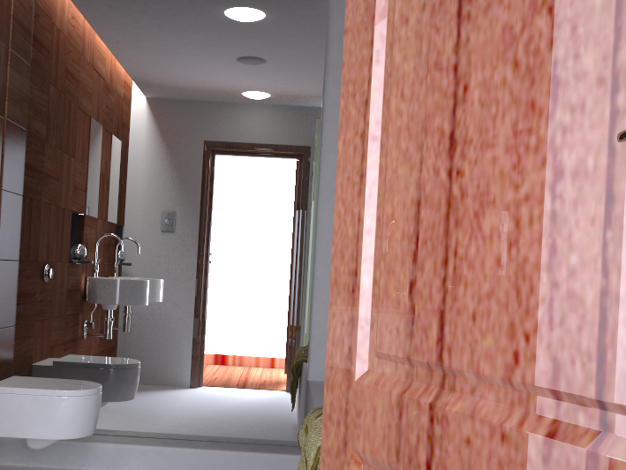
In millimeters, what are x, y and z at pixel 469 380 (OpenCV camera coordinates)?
(168, 157, 850)

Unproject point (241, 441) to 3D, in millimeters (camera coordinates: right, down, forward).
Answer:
(-347, 1001, 3751)

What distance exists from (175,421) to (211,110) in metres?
1.52

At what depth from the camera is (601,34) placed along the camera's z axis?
0.72 m

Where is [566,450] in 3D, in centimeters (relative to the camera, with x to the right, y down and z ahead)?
(23, 19, 71)

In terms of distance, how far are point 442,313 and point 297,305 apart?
292 centimetres

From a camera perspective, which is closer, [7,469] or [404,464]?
[404,464]

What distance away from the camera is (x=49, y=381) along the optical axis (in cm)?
334

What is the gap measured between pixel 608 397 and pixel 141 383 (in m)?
3.30

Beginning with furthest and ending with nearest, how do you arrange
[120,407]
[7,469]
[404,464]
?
[120,407] > [7,469] > [404,464]

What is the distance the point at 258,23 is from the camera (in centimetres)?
385

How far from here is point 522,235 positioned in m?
0.79

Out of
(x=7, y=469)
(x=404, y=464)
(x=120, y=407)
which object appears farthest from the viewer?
(x=120, y=407)

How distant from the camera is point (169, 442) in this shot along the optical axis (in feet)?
12.1

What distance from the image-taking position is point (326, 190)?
3848 mm

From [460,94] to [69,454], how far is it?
10.5ft

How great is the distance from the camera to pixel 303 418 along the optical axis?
12.4 feet

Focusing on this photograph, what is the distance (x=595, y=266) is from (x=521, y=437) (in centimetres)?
18

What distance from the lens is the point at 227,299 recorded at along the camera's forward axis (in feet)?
12.4

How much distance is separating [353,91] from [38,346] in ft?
10.1

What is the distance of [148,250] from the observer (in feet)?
12.4

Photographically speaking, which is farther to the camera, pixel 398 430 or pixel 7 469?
pixel 7 469

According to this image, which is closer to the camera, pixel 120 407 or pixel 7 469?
pixel 7 469
